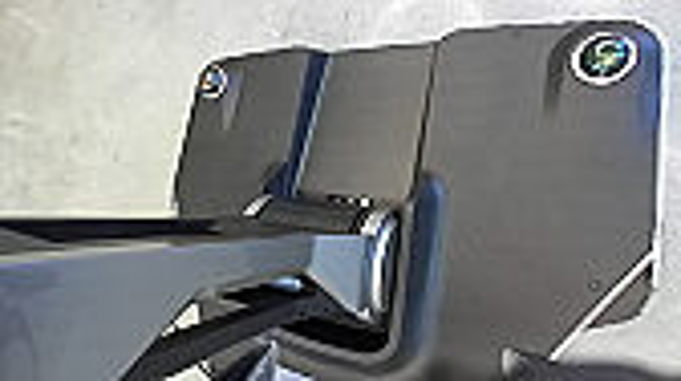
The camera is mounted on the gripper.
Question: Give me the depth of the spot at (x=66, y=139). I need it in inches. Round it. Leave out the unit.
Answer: 48

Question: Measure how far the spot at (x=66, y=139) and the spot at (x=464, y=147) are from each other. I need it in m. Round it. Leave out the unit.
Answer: 1.34

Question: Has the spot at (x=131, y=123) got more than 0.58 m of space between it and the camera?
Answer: Yes.

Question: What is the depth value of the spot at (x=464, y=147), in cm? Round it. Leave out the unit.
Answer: 42

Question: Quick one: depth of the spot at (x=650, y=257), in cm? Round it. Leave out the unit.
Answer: 33

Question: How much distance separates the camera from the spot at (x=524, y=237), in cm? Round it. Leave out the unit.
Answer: 38

